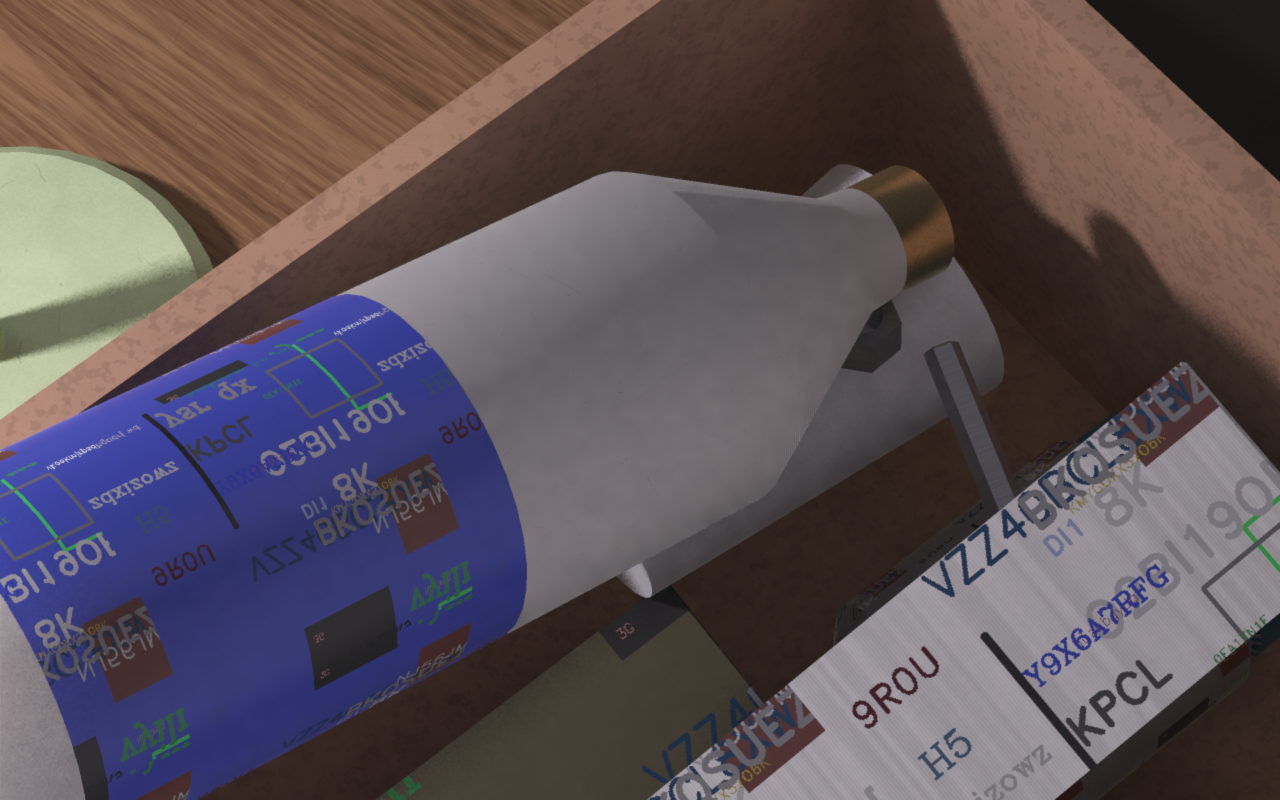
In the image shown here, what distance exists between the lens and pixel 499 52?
106.6cm

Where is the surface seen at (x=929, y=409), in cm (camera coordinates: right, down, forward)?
(7.6, 0.2, 90.6)

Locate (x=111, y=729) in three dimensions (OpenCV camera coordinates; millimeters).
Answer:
(-110, 68, 717)

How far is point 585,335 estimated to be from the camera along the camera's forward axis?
78.0cm

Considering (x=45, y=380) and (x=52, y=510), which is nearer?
(x=52, y=510)

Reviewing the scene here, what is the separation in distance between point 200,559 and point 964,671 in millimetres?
165

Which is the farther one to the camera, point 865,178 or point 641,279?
point 865,178

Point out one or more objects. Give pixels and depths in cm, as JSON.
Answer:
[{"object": "bottle", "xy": [419, 469], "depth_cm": 75.4}]

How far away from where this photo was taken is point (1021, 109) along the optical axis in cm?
90.1

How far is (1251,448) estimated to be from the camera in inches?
26.90

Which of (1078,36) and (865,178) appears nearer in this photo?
(1078,36)

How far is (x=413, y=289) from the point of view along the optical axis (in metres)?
0.784

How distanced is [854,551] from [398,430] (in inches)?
9.84

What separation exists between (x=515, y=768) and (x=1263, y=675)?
0.689 feet

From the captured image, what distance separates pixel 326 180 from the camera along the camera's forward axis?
1.051 metres

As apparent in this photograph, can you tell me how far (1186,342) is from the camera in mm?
905

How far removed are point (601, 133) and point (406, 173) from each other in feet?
0.218

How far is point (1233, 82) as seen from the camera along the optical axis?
1.265m
